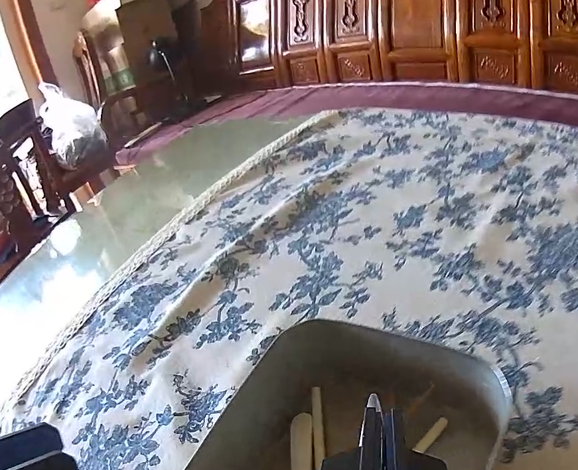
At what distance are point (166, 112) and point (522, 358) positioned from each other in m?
1.774

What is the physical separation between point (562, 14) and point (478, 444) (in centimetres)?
117.2

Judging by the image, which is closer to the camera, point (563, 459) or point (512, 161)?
point (563, 459)

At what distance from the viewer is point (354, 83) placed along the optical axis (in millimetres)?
1360

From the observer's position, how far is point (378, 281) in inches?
11.89

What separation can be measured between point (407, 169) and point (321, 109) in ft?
2.459

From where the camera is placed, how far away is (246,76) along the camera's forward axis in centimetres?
169.6

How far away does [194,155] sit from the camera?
0.732 meters

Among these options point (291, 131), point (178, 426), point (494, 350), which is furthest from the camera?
point (291, 131)

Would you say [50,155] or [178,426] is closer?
[178,426]

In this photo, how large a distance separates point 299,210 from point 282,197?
5.2cm

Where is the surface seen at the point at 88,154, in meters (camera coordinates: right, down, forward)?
(-0.897, -0.391, 1.644)

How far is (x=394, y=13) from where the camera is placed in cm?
117.5

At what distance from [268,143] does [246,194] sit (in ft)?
0.543

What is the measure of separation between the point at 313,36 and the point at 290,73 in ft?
0.595

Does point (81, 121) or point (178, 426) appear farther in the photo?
point (81, 121)

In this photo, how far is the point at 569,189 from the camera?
332mm

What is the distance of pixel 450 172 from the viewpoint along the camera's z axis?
0.411m

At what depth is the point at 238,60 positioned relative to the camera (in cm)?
170.5

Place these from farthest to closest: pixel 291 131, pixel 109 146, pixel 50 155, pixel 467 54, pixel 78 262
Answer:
pixel 109 146, pixel 50 155, pixel 467 54, pixel 291 131, pixel 78 262

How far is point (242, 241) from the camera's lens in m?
0.396

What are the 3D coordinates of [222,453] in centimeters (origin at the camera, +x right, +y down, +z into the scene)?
(-3.7, 10.3, 17.7)

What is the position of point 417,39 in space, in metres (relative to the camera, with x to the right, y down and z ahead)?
(0.364, -0.642, 1.158)
